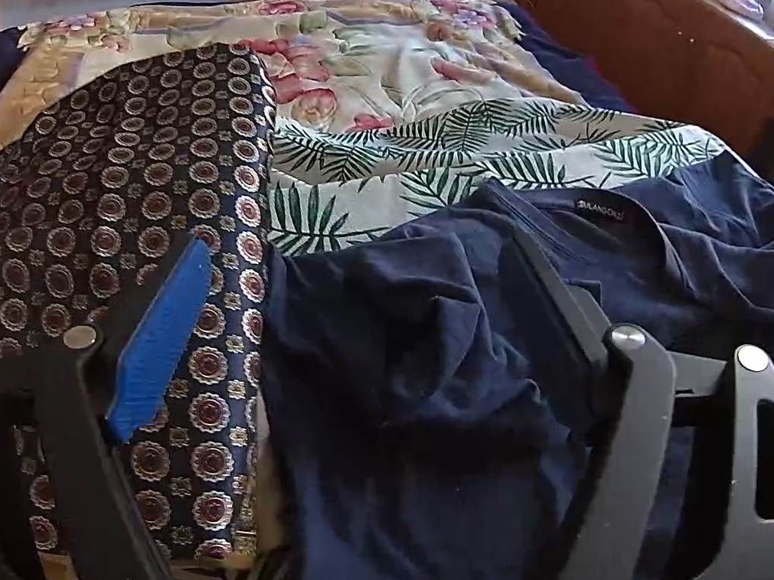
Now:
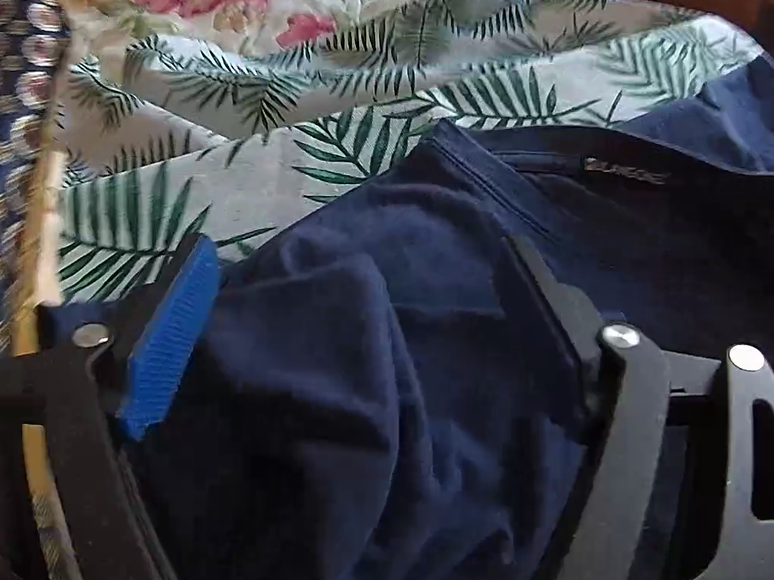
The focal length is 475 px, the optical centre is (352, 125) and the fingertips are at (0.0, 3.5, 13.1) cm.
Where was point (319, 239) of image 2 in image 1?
[423, 228]
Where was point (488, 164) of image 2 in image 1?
[520, 203]
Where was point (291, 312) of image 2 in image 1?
[419, 252]
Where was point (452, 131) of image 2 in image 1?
[498, 183]
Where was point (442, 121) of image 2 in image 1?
[492, 178]
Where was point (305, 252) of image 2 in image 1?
[416, 232]
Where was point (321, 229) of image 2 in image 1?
[423, 225]
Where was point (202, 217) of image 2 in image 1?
[343, 218]
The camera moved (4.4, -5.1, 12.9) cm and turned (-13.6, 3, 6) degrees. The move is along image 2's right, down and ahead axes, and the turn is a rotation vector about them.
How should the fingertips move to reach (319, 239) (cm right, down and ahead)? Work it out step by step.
Match in image 1: (423, 228)
Lens distortion: small
With the camera's turn undone = (423, 228) rotated by (13.6, -3, -6) degrees = (401, 107)
Shift in y = 107 - 239 = -132 px
Pixels from centre = 107 - 125 = -18 px
Depth = (focal length × move down - pixels from centre × move ahead) / shift = (475 × (-5.1) - (-18) × 12.9) / (-132) = (-2422.5 - (-232.2)) / (-132) = -2190.3 / (-132) = 16.6 cm
Right of the camera = (x - centre x) × depth / focal length = (319 - 352) × 16.6 / 475 = -1.2 cm
Down from the camera = (y - centre y) × depth / focal length = (239 - 125) × 16.6 / 475 = 4.0 cm
Offset = (right, down, depth) - fingertips = (-1.2, 4.0, 16.6) - (0.0, 3.5, 13.1) = (-1.2, 0.5, 3.5) cm
If I closed now, would that point be between the fingertips? no
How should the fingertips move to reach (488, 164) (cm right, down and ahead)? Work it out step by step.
Match in image 1: (520, 203)
Lens distortion: small
With the camera's turn undone = (520, 203) rotated by (13.6, -3, -6) degrees = (493, 73)
Shift in y = 73 - 164 = -91 px
Pixels from centre = 73 - 125 = -52 px
Depth = (focal length × move down - pixels from centre × move ahead) / shift = (475 × (-5.1) - (-52) × 12.9) / (-91) = (-2422.5 - (-670.8)) / (-91) = -1751.7 / (-91) = 19.2 cm
Right of the camera ≈ 5.7 cm
Down from the camera ≈ 1.6 cm
Offset = (right, down, depth) - fingertips = (5.7, 1.6, 19.2) - (0.0, 3.5, 13.1) = (5.7, -1.9, 6.1) cm
If I closed now, would that point be between the fingertips? no
